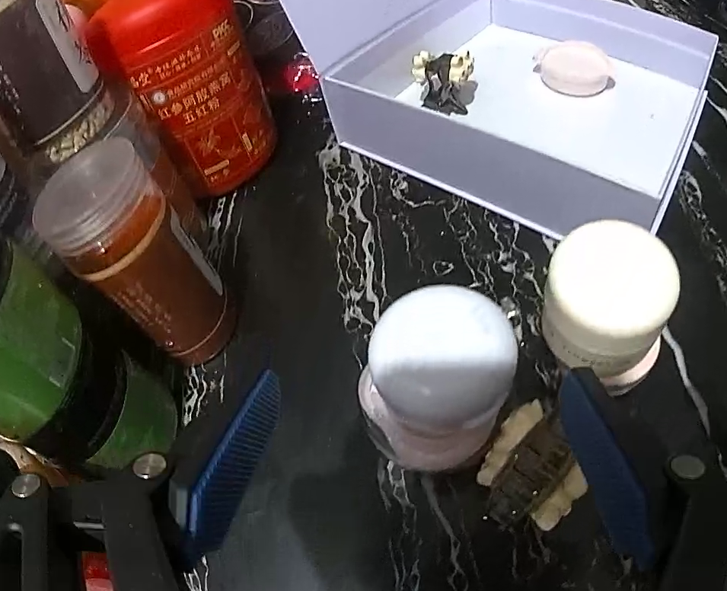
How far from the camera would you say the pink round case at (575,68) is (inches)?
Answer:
Close to 11.7 in.
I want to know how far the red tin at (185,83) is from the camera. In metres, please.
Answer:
I'd say 0.248 m.
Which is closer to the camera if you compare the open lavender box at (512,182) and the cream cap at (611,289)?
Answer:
The cream cap is the nearer one.
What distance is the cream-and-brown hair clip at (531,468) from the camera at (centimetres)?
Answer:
15.8 cm, roughly.
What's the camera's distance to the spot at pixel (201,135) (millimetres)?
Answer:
I'd say 279 mm.
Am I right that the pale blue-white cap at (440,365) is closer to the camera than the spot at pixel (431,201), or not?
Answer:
yes
